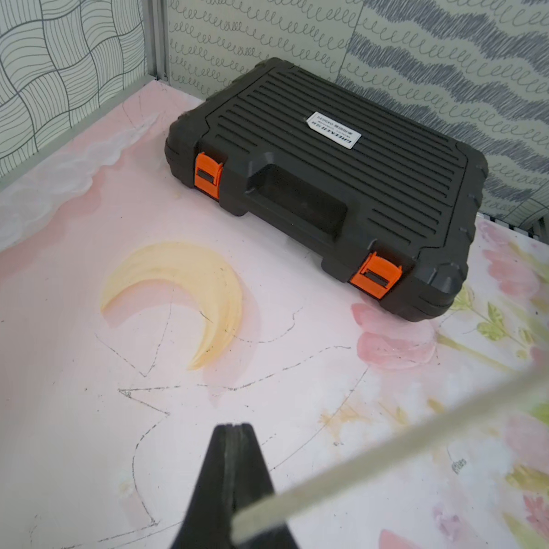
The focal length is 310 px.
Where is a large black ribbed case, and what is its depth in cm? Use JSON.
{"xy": [386, 197], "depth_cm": 35.3}
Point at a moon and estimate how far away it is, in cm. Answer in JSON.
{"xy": [194, 267], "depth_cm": 36.1}
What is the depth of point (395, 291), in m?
0.33
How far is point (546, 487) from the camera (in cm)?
28.1
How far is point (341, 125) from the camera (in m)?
0.42
